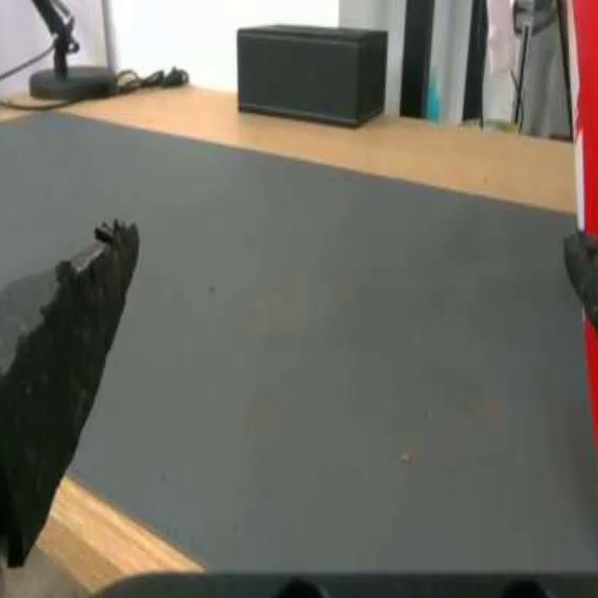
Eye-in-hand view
**What would the black rectangular box at (301, 71) measure tip to tip? I need it in centimetres. Leave out the unit.**
22.4

